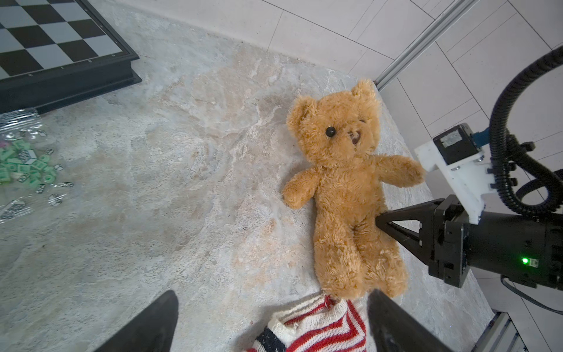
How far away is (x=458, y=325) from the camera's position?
415mm

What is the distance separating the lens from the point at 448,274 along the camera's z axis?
20.6 centimetres

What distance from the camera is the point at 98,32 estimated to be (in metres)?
0.25

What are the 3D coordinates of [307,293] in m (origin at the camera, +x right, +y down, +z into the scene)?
(0.052, 0.145, 0.288)

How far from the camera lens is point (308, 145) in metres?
0.32

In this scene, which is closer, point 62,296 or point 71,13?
point 62,296

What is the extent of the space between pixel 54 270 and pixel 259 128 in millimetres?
310

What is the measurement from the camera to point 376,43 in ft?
1.92

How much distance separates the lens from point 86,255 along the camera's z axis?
197 millimetres

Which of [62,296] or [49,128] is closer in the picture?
[62,296]

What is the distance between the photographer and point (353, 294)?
27.1cm

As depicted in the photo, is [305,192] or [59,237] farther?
[305,192]

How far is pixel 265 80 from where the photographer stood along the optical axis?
428 millimetres

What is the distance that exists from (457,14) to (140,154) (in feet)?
2.76

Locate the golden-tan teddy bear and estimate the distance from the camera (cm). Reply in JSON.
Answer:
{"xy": [344, 189], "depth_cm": 30.7}

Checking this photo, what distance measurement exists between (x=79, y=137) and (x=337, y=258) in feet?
1.17

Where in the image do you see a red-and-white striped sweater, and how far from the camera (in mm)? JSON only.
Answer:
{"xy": [320, 326], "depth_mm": 268}

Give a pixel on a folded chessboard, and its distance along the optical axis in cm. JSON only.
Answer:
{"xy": [61, 40], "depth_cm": 22.9}

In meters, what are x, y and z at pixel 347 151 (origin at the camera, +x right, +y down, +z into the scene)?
(0.116, -0.050, 0.299)

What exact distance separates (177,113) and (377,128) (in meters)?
0.31
